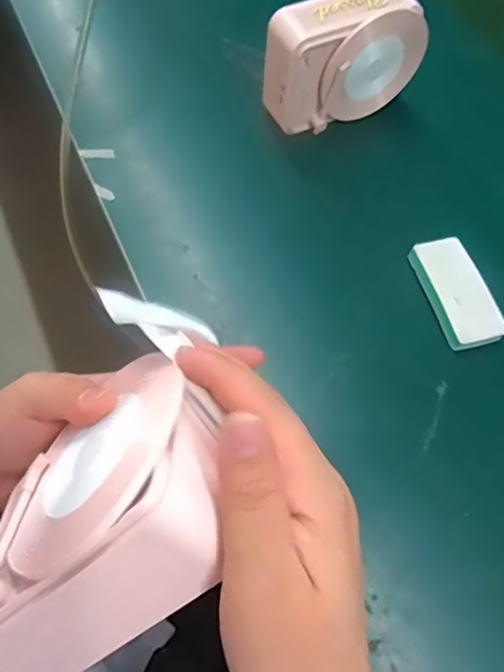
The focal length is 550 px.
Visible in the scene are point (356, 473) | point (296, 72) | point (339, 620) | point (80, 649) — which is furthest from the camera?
point (296, 72)

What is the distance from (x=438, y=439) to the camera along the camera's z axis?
38.0 centimetres

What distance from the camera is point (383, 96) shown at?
1.641 ft

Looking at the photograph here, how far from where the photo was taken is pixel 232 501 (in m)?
0.182

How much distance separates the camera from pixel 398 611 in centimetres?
33.0

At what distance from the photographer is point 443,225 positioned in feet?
1.512

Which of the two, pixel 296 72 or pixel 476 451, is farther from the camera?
pixel 296 72

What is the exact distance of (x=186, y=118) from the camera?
50.8 cm

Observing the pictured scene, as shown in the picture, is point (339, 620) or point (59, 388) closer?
point (339, 620)

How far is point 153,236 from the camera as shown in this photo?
45.3cm

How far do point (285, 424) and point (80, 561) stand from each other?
0.290 ft

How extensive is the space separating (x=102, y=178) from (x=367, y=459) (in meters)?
0.324

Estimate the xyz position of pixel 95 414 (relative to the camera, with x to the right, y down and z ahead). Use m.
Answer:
(-0.069, 0.035, 0.241)

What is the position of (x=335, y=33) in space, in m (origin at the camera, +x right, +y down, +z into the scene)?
(0.065, -0.237, 0.429)

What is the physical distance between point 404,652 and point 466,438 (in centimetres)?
14.3

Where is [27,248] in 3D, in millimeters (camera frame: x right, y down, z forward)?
(-631, -245, 1521)

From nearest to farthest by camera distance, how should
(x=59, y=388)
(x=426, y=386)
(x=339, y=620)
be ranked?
(x=339, y=620) < (x=59, y=388) < (x=426, y=386)

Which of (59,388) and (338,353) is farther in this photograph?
(338,353)

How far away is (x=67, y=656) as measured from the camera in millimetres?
216

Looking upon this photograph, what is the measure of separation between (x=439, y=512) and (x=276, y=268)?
0.709 ft

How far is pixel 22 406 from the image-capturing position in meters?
0.267

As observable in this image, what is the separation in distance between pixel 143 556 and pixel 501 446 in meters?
0.283

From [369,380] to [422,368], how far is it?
1.64 inches
